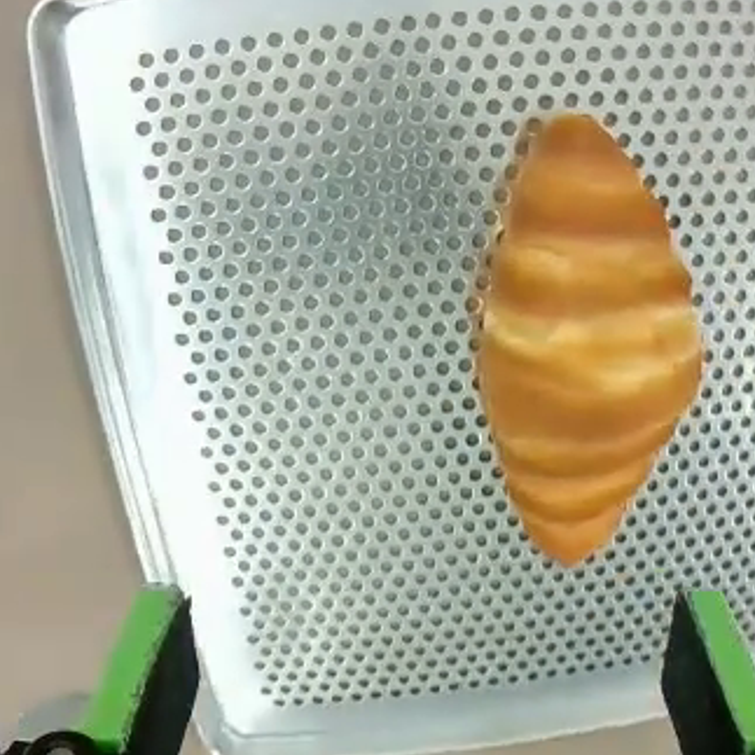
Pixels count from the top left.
### For a product photo, which of the croissant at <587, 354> or the perforated metal tray at <281, 127> would need the bigger light tent?
the perforated metal tray

### Would the croissant overhang the gripper less than the perforated metal tray at <281, 127> does?
yes

### Suppose someone pokes the croissant so it slides right in the picture; does it go toward the centre or away from the centre of the frame?
away from the centre

